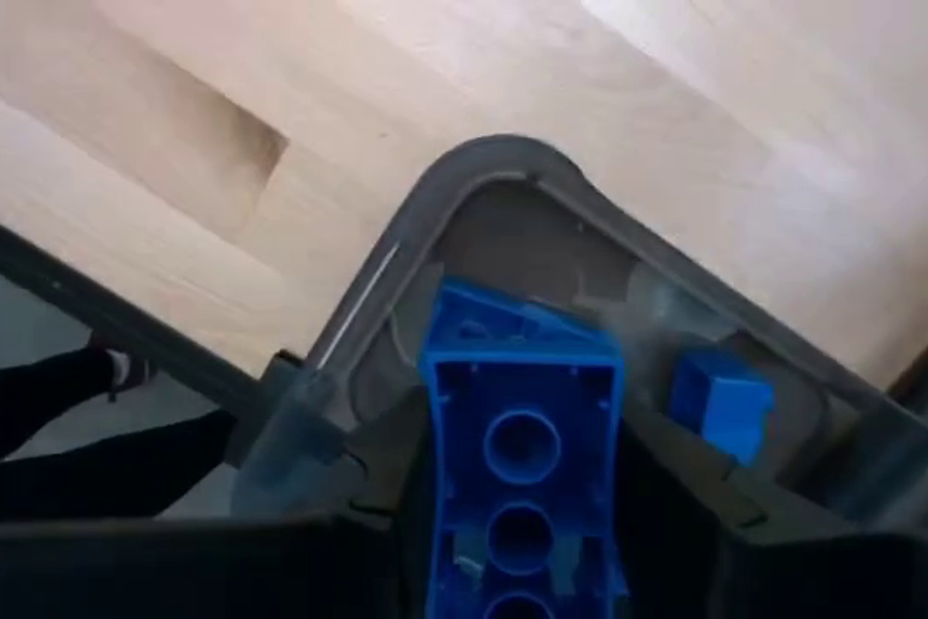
[request] How far should the jaws open to grab the oblong blue block?
[reply] 0.4 inches
[request] Which one's further back, the oblong blue block or the grey bin?
1. the grey bin
2. the oblong blue block
[reply] 1
